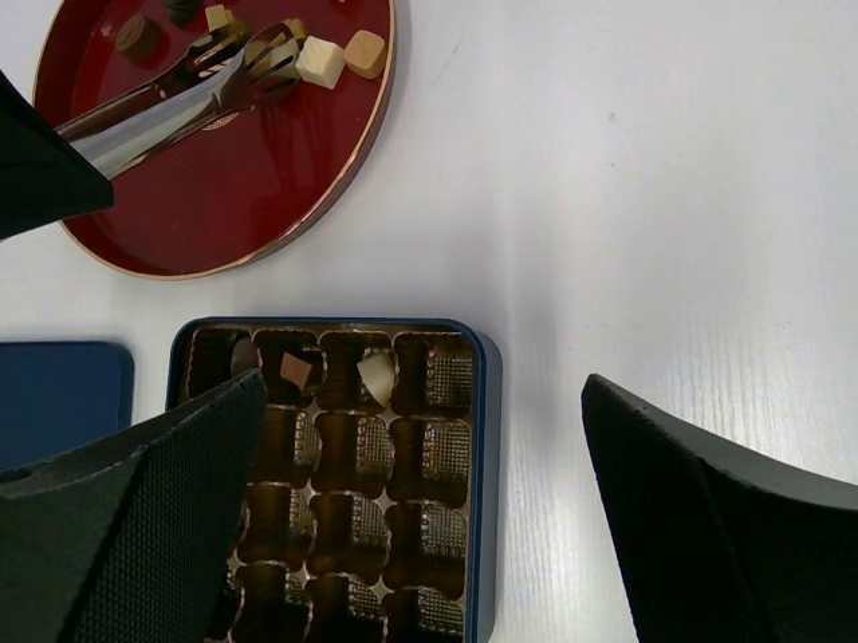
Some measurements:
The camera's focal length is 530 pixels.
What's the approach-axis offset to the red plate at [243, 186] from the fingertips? The red plate is 22.4cm ahead.
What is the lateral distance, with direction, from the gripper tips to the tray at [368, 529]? It comes to 3.4cm to the left.
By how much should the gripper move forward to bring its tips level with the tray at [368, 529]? The tray at [368, 529]: 2.0cm.
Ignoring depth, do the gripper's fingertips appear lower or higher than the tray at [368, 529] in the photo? The gripper's fingertips are higher in the photo.
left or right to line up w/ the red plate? I'd say left.
